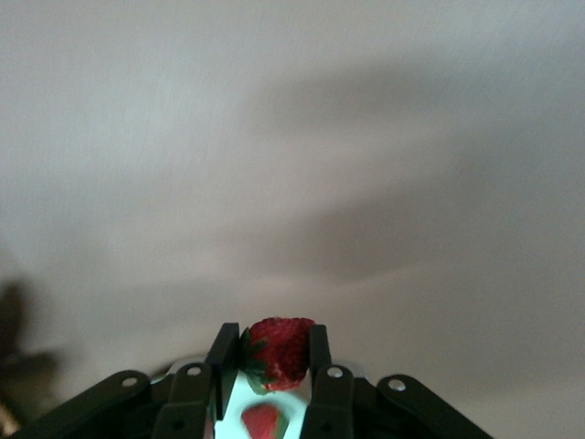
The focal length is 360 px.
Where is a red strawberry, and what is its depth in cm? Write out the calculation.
Location: (275, 345)
Edges: (277, 317), (277, 390)
Apparent span = 390 - 317 = 73 px
Real span ≈ 2.9 cm
Depth = focal length * real span / apparent span = 360 * 2.9 / 73 = 14.3 cm
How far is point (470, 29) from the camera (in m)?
0.202
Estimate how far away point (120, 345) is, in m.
0.270
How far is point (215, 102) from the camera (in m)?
0.215
